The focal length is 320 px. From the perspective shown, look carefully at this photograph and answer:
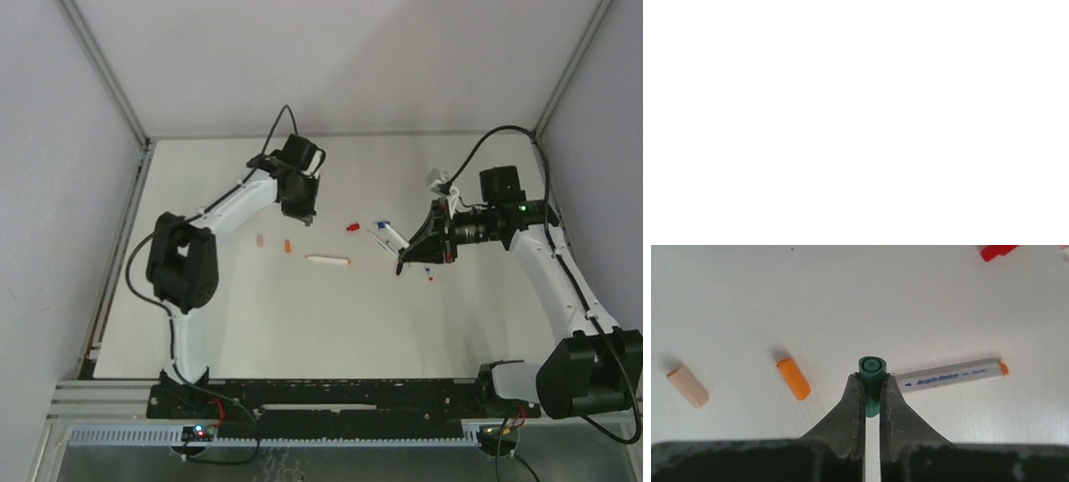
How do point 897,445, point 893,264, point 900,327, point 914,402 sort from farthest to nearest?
point 914,402 → point 900,327 → point 893,264 → point 897,445

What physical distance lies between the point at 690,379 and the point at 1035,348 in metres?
0.258

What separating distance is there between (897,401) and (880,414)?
0.013m

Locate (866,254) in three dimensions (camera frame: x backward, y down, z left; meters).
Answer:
(-0.200, -0.070, -0.004)

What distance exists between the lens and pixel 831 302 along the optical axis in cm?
21.3

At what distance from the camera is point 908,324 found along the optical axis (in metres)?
0.224

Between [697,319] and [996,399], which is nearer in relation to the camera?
[697,319]

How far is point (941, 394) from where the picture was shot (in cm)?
25.6

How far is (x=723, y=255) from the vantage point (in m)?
0.194

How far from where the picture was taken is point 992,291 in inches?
8.57

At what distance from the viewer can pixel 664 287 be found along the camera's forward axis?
20.0cm

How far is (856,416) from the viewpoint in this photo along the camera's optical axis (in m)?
0.096

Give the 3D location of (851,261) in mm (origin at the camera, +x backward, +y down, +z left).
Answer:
(-201, -66, 5)

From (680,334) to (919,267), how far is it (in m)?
0.164

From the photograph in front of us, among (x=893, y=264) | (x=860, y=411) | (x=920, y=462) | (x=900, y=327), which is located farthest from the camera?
(x=900, y=327)

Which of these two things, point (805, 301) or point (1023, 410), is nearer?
point (805, 301)

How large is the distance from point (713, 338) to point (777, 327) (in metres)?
0.043

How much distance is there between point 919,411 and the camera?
0.857ft

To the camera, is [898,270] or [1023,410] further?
[1023,410]

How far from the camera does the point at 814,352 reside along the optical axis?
230 mm

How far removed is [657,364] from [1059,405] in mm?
320

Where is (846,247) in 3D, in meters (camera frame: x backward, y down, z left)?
(-0.197, -0.073, 0.008)

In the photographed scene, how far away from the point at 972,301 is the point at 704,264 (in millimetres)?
178
